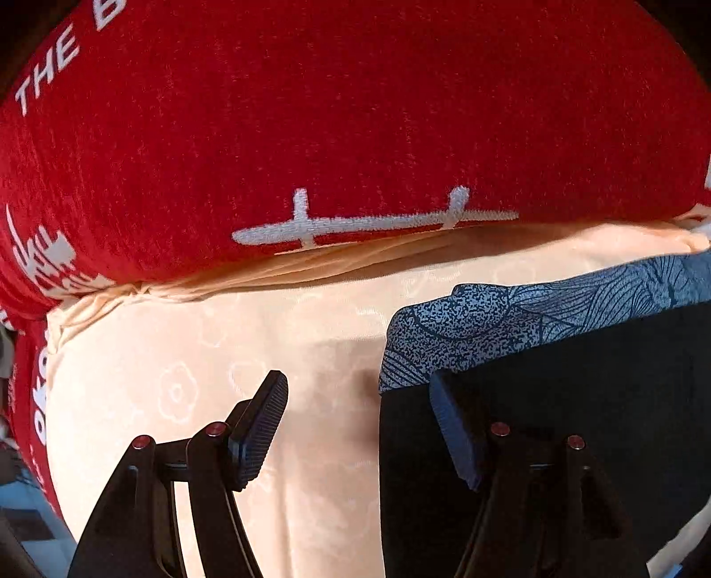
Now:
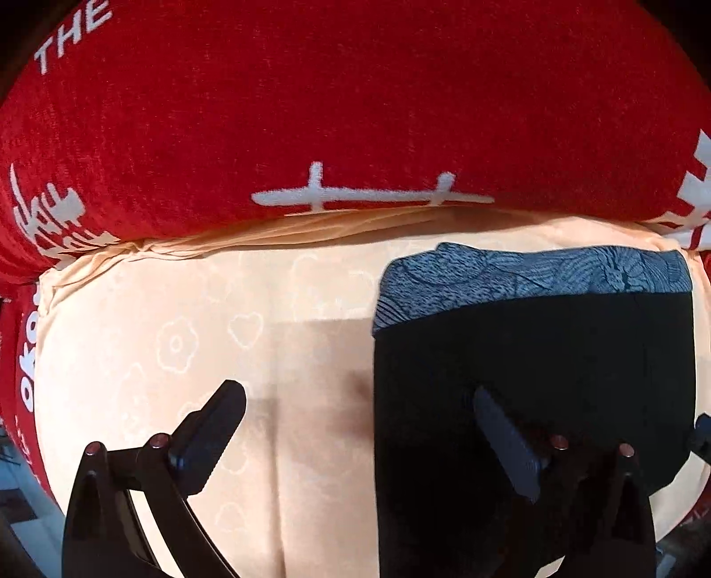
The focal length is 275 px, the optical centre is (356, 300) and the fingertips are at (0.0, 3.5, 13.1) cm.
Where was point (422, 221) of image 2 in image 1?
[438, 247]
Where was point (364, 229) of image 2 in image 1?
[370, 261]
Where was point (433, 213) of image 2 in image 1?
[449, 236]
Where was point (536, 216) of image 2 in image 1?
[565, 228]
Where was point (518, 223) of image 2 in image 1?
[546, 239]
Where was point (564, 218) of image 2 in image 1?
[594, 227]
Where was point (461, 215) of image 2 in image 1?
[482, 236]
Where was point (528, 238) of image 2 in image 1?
[558, 255]
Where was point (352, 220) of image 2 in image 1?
[355, 253]
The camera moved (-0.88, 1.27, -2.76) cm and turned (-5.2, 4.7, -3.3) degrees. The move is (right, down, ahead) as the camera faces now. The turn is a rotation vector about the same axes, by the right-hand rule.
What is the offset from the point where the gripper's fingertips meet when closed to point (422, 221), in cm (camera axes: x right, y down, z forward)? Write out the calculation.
Same point in image 1: (438, 247)
Lens distortion: small
Without the rotation = (438, 247) rotated by (5.2, -4.7, 3.3) degrees = (419, 226)
Parallax in y = 226 - 221 = 5 px, too small to triangulate
Estimated depth: about 21.3 cm
Right of the camera: about 5.4 cm
Down from the camera: about -6.4 cm
From the fingertips = (right, down, depth) - fingertips = (5.4, -6.4, 21.3) - (0.0, 3.5, 13.1) = (5.4, -9.9, 8.2) cm
Is that point where the fingertips would close? no
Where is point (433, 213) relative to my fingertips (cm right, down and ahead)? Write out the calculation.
Same point in image 1: (449, 236)
Lens distortion: small
Without the rotation = (449, 236) rotated by (5.2, -4.7, 3.3) degrees = (431, 216)
Parallax in y = 216 - 213 = 3 px, too small to triangulate
Estimated depth: about 21.3 cm
Right of the camera: about 6.4 cm
Down from the camera: about -7.2 cm
From the fingertips = (right, down, depth) - fingertips = (6.4, -7.2, 21.3) - (0.0, 3.5, 13.1) = (6.4, -10.7, 8.2) cm
Is that point where the fingertips would close? no
